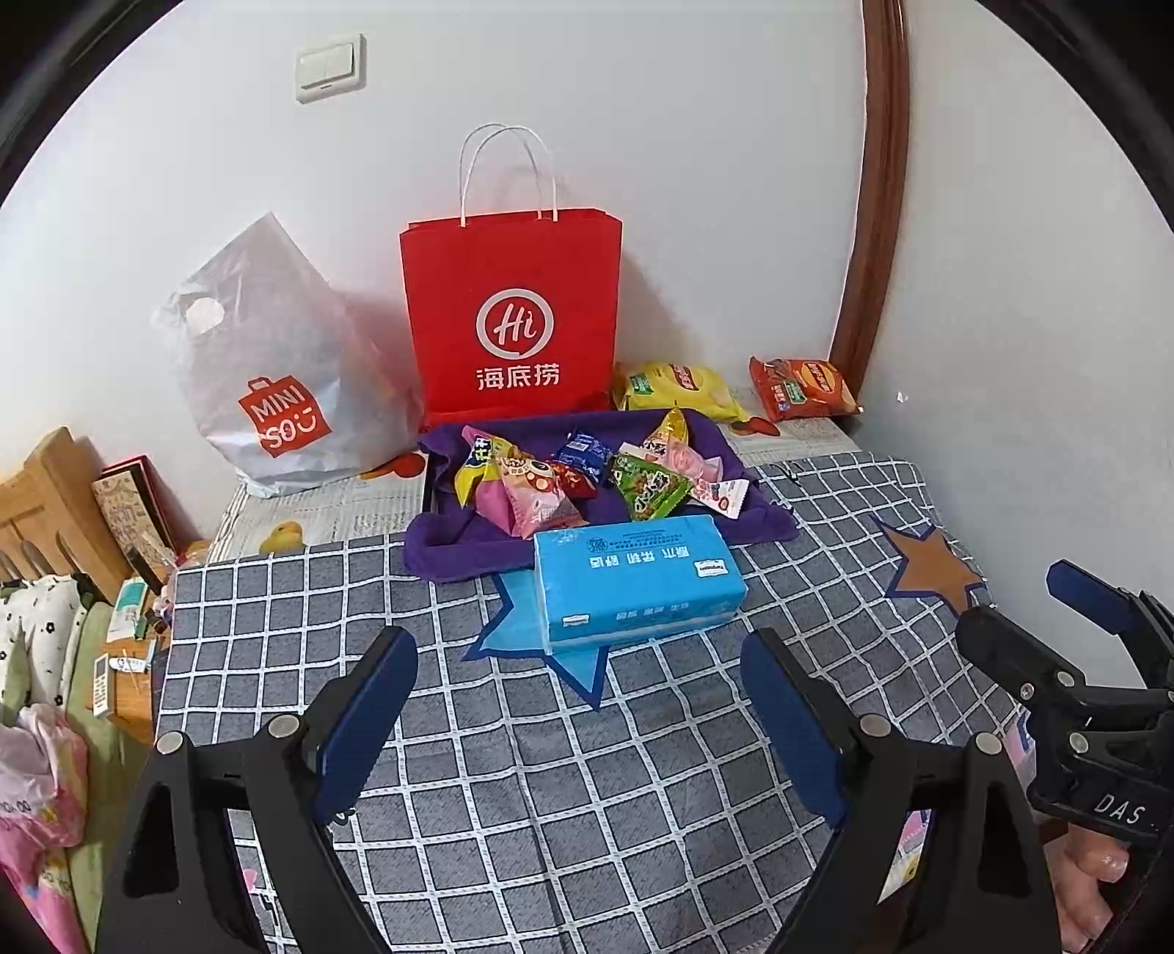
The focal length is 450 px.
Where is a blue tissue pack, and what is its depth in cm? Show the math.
Location: (609, 584)
Opposite edges: (536, 593), (737, 567)
Size in the image = sqrt((737 - 536)^2 + (593 - 567)^2) = 203 px
Physical size: about 15.6 cm
Distance from the camera = focal length * physical size / size in the image = 450 * 15.6 / 203 = 34.6 cm
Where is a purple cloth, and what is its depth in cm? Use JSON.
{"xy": [442, 534], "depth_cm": 40.2}
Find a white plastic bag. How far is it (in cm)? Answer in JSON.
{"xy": [275, 376], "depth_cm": 36.9}
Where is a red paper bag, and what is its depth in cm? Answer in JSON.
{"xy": [511, 296], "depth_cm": 43.4}
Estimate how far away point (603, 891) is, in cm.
20.7
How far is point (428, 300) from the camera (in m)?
0.42
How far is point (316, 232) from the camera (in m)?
0.41
